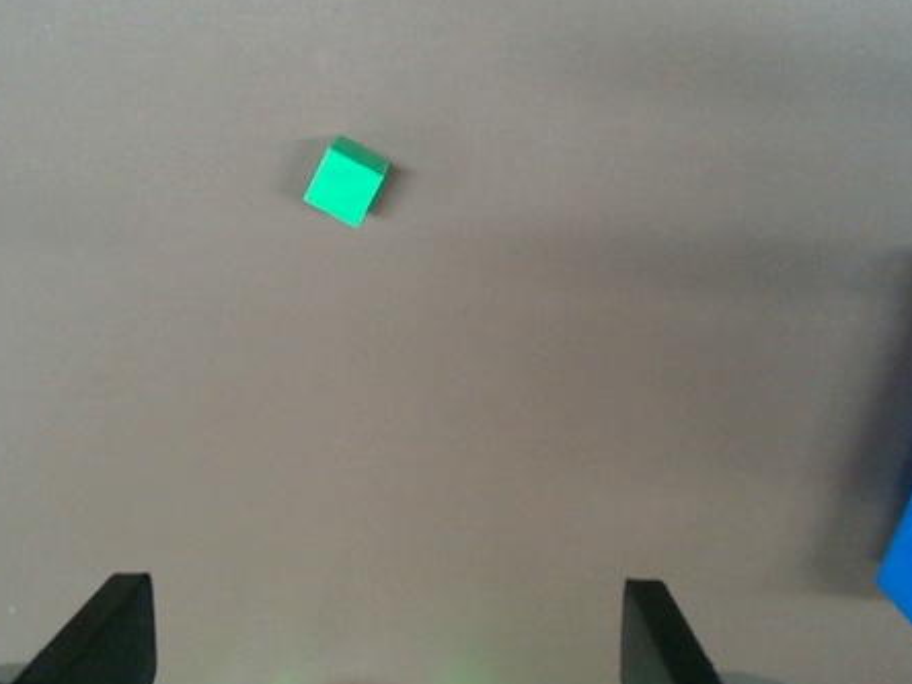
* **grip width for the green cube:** 36 millimeters
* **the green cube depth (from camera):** 456 millimeters
